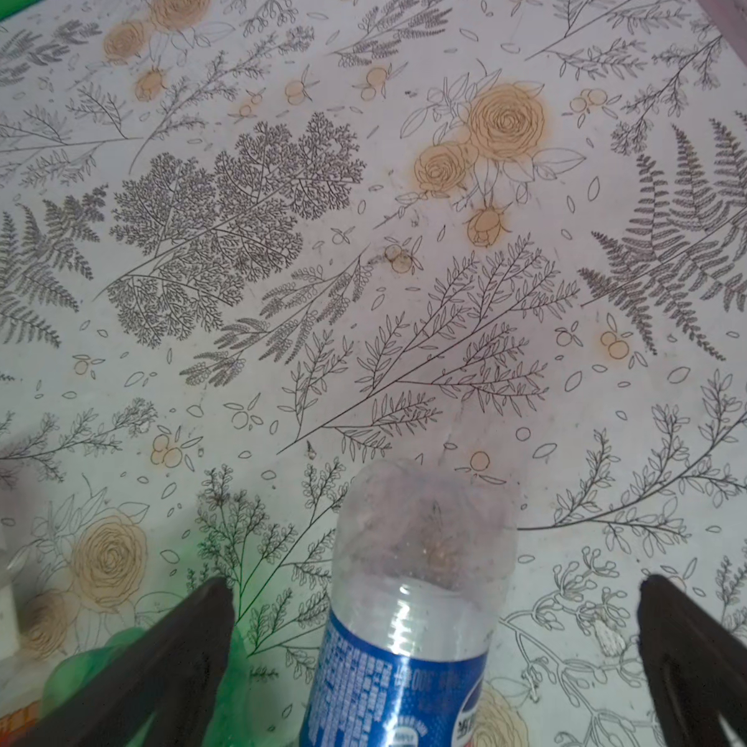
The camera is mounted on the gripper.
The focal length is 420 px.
<question>Say the move that gets the fingers lined up with the blue label.</question>
<answer>Left 1.3 cm, down 5.2 cm</answer>
<question>Approach-axis distance from fingertips to the blue label, please.</question>
<answer>0.8 cm</answer>
